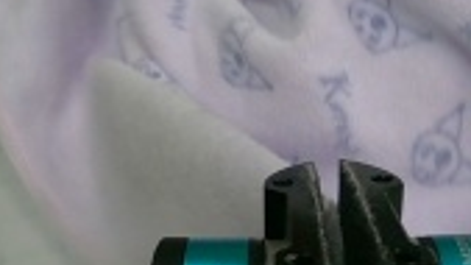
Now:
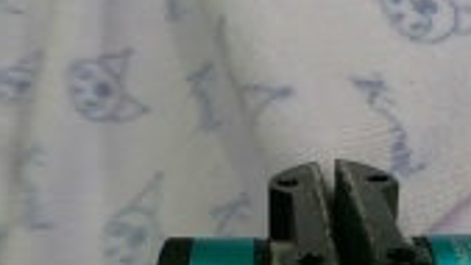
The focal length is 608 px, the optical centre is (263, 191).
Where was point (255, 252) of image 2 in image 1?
on the gripper
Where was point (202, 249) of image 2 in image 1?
on the gripper
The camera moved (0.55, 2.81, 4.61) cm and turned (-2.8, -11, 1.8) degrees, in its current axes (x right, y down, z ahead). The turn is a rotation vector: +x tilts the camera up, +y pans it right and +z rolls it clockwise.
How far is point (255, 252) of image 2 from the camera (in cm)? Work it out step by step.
In image 1: it moves with the camera, so can't triangulate
Depth ≈ 8.6 cm
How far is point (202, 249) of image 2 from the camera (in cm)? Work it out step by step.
In image 1: it moves with the camera, so can't triangulate
Depth ≈ 8.7 cm
